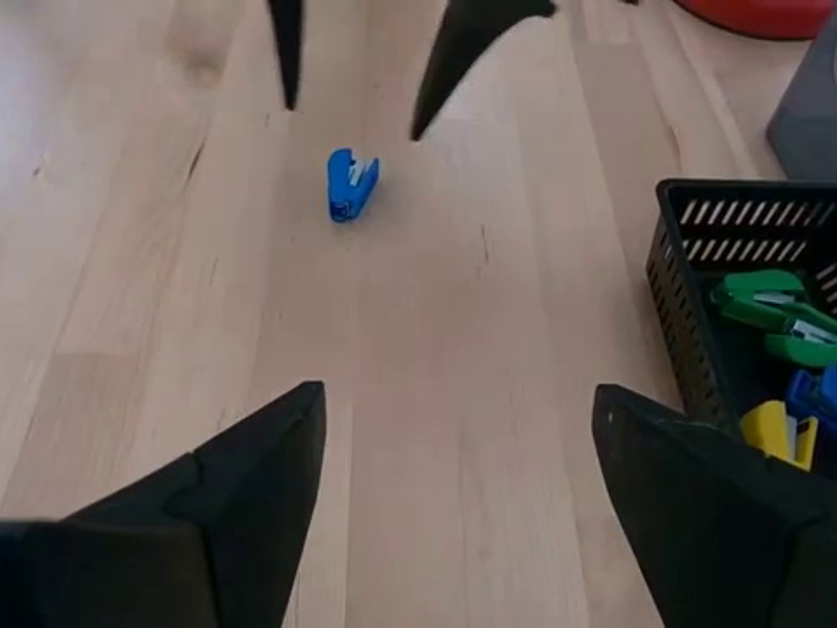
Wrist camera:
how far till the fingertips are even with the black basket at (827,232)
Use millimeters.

178

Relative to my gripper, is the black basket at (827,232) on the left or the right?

right

